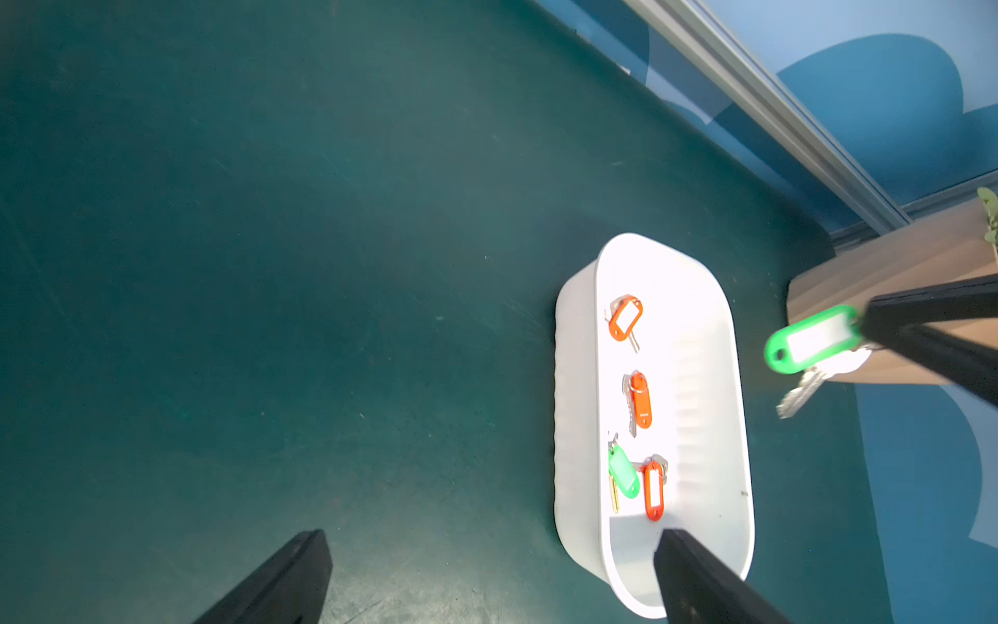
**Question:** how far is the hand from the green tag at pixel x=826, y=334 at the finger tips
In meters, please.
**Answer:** around 0.176 m

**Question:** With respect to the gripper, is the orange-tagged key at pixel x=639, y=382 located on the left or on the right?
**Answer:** right

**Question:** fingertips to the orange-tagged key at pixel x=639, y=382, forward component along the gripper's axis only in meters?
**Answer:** around 0.200 m

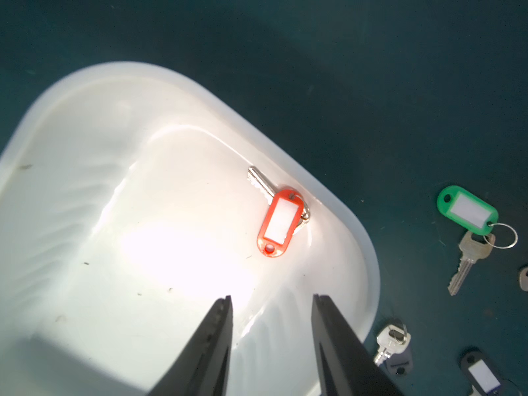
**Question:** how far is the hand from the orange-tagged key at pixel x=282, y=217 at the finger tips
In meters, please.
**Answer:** around 0.070 m

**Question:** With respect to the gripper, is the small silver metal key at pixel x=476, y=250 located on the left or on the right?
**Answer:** right

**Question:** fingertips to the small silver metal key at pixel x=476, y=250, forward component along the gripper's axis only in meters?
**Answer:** around 0.073 m

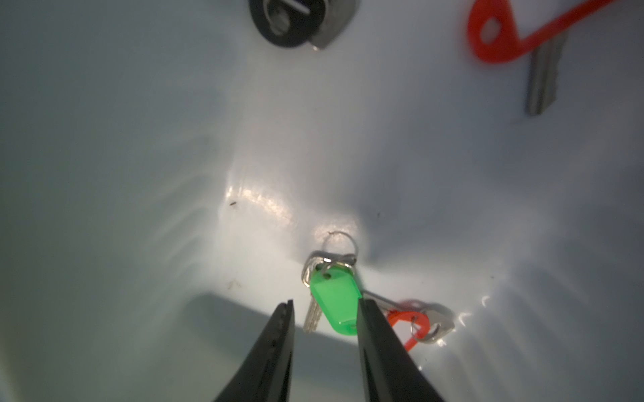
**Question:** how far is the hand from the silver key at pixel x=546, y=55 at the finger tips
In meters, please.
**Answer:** around 0.118 m

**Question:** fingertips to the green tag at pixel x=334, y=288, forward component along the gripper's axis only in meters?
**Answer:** around 0.013 m

